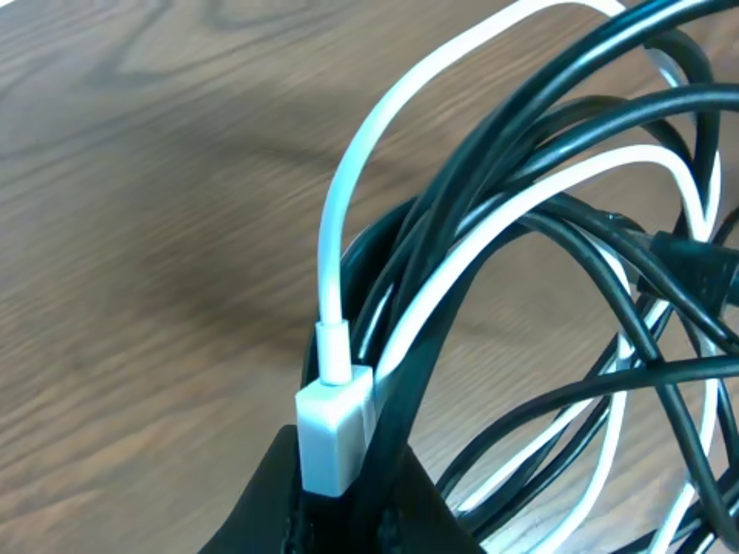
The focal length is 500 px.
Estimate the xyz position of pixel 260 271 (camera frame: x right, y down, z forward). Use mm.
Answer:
(-69, -3, 316)

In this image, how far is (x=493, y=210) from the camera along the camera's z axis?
8.9 centimetres

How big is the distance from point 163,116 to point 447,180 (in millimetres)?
317

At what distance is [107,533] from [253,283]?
16.3cm

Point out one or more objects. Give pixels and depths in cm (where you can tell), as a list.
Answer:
- white cable (331,233)
- white plug (337,428): 7.3 cm
- black plug (693,265): 11.6 cm

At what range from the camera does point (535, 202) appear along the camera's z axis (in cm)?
8.9

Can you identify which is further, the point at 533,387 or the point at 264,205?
the point at 264,205

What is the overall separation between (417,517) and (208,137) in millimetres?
328

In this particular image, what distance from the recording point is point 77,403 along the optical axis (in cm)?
28.6

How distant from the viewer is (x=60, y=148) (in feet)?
1.09

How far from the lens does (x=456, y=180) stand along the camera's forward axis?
0.276ft

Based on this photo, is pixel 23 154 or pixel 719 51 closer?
pixel 23 154

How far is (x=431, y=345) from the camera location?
0.276 feet

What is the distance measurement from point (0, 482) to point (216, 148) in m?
0.24

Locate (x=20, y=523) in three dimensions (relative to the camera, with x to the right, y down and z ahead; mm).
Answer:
(-195, 138, 266)

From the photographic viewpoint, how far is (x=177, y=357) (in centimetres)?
29.8

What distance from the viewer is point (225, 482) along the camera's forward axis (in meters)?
0.28

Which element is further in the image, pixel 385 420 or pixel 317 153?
pixel 317 153
